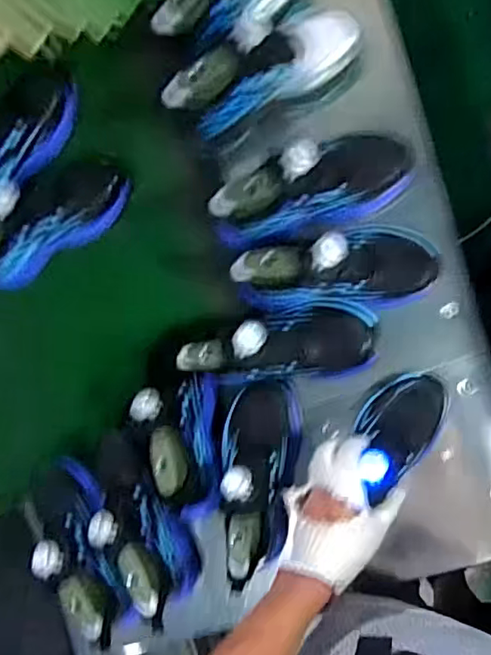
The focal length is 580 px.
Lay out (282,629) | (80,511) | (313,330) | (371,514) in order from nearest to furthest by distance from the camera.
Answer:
(282,629)
(371,514)
(313,330)
(80,511)

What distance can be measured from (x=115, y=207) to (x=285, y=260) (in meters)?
0.26

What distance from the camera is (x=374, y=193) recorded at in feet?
2.17

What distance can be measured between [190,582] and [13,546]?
358 millimetres

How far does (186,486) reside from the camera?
2.090 feet

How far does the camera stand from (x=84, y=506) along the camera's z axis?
71.0cm

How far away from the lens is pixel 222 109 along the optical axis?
0.69 metres

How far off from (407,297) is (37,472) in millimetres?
493

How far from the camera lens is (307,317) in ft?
2.12

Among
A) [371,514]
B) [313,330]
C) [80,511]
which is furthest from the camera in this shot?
[80,511]

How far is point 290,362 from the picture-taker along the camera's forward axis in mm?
640

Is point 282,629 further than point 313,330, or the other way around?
point 313,330

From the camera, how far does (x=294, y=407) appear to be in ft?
2.24

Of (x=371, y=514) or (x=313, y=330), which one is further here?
(x=313, y=330)

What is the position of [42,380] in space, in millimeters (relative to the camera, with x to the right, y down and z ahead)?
(-280, 82, 850)

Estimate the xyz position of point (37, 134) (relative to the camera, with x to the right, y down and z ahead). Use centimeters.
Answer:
(-24.9, -22.8, 79.6)

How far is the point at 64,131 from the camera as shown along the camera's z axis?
0.81m

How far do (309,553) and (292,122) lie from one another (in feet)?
1.65

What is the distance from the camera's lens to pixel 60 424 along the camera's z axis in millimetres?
833

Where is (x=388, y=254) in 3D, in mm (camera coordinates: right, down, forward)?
(160, -76, 645)

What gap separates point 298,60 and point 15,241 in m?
0.40

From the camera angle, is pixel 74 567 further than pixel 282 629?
Yes

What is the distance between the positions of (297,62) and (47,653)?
3.176 feet
